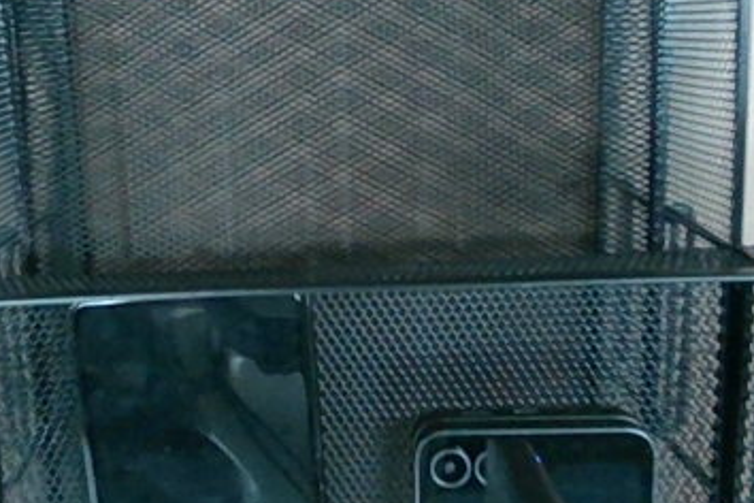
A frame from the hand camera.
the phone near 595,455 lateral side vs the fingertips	right
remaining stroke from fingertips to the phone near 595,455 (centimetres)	7
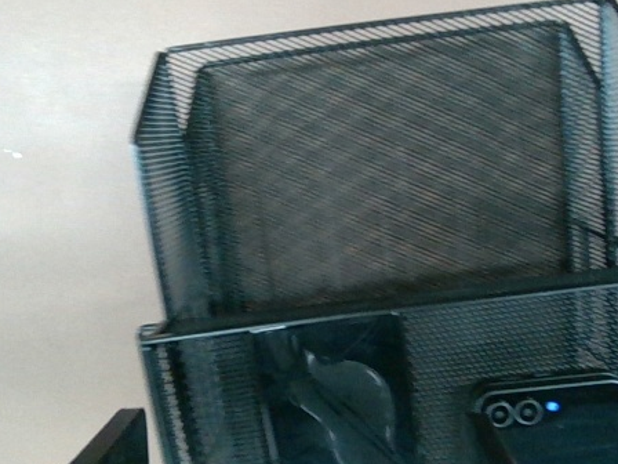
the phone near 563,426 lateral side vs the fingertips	right
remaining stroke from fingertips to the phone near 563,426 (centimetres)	8
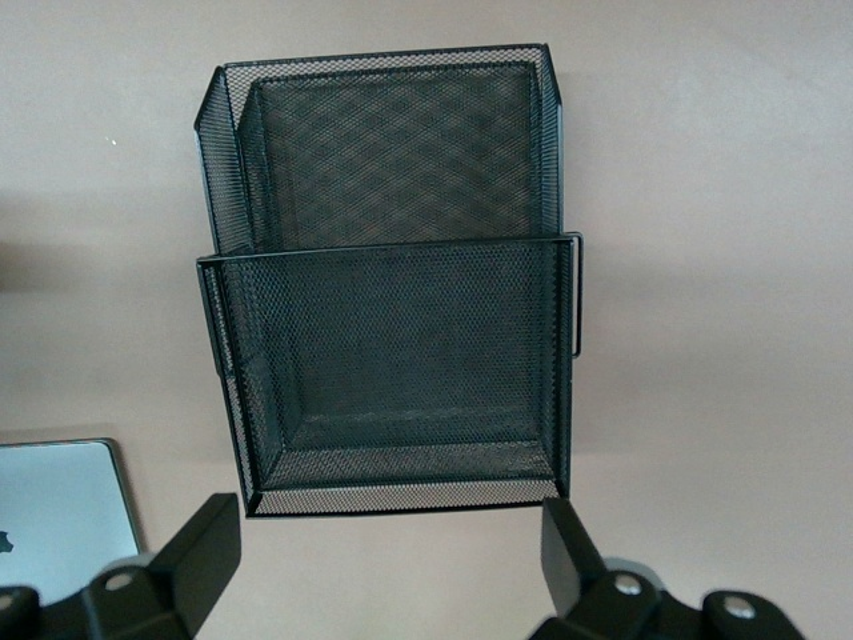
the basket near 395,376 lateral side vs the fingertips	left
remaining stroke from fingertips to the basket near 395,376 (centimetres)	35
